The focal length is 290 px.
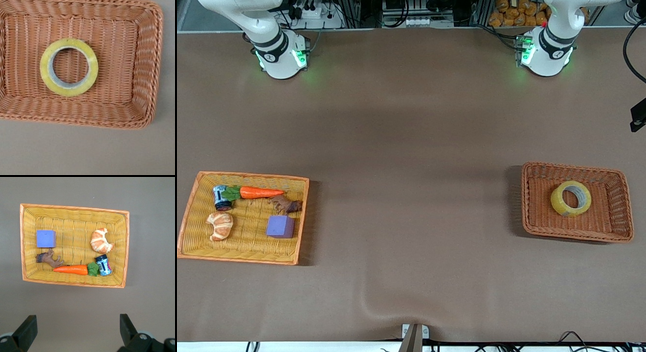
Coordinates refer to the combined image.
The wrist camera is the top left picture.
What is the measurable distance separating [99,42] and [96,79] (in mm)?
76

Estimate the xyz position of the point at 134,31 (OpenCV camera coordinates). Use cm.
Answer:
(9.4, -11.5, 59.1)

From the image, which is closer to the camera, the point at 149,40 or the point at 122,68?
the point at 149,40

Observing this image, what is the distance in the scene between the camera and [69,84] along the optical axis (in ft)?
1.923

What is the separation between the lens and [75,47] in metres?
0.545

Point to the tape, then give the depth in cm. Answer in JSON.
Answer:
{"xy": [69, 67], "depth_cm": 60.6}

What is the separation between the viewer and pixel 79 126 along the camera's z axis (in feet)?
2.053

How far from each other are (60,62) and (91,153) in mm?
209

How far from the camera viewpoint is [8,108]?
579 millimetres

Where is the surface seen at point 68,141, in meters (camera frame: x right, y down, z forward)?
(-0.042, 0.118, 0.632)

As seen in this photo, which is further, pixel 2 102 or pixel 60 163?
pixel 60 163

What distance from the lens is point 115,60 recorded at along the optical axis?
602 millimetres

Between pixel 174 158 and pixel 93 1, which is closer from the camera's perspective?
pixel 93 1

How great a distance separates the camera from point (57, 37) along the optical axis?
0.593 meters

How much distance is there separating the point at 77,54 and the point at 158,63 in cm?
16.5

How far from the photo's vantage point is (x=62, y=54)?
600 millimetres

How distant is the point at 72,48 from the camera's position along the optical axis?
1.962 ft

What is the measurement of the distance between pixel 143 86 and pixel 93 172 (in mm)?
221
